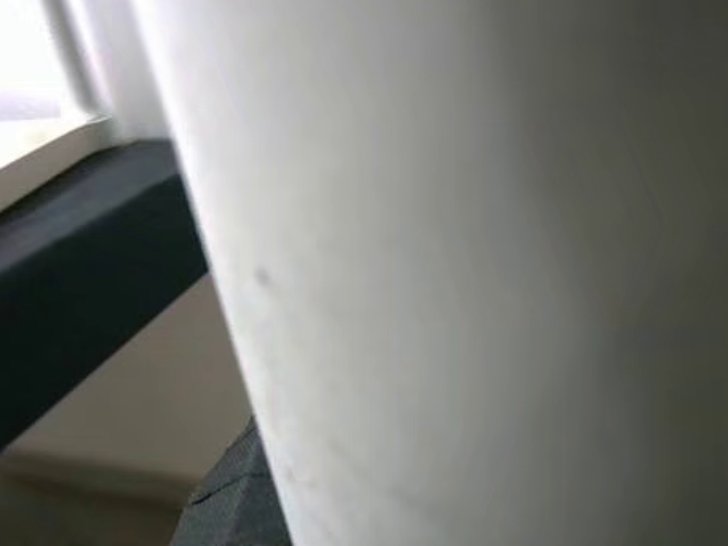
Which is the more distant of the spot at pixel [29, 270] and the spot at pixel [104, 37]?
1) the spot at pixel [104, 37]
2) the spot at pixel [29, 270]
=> 1
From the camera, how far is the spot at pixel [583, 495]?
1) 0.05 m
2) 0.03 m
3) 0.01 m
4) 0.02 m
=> 1
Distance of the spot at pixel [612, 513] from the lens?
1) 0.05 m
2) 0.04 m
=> 1
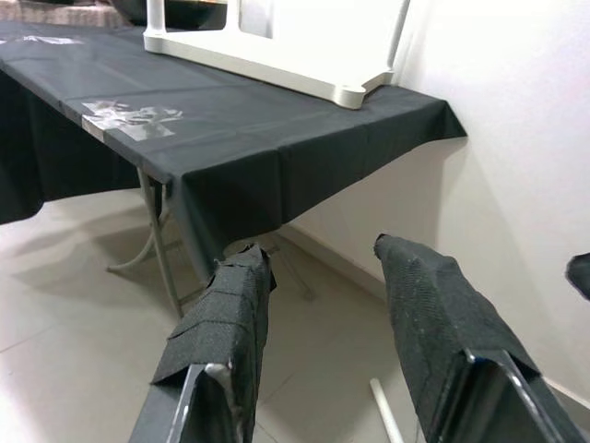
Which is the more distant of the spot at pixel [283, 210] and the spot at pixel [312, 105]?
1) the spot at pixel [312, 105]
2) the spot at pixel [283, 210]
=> 1
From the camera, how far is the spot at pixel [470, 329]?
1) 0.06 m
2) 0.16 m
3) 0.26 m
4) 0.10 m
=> 1
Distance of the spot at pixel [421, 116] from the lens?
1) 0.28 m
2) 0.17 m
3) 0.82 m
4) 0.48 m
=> 3
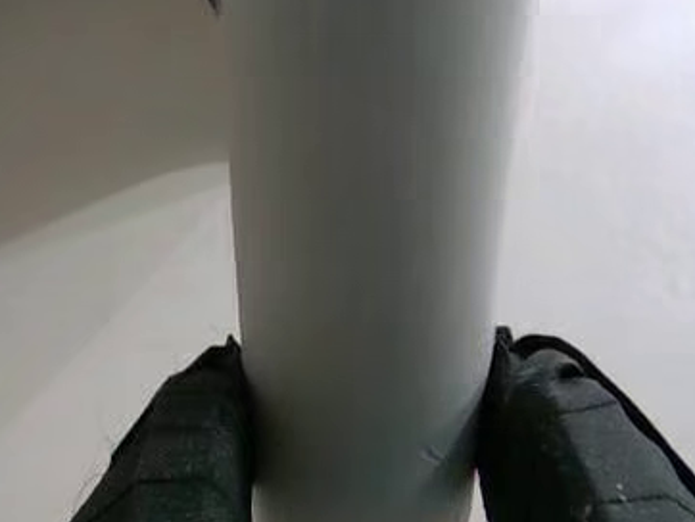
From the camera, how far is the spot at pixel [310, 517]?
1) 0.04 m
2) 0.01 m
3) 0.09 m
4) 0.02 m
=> 3
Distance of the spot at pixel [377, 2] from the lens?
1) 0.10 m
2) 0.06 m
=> 2
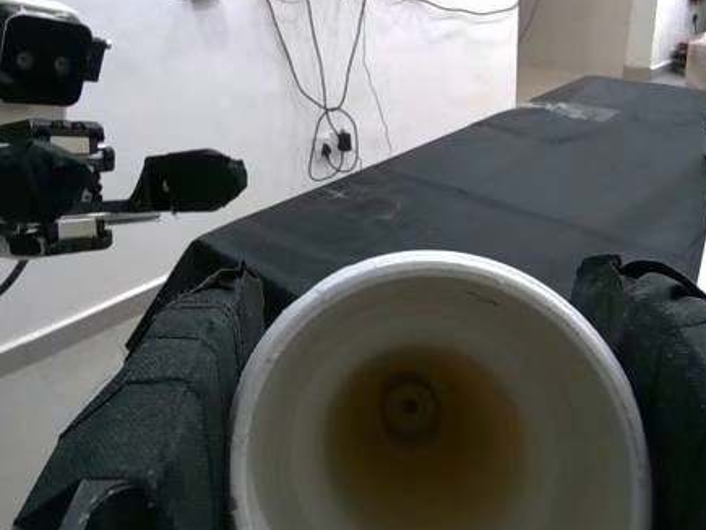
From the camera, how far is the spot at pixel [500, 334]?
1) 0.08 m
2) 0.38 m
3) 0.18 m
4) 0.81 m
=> 1
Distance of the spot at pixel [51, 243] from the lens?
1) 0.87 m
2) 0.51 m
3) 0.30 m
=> 3
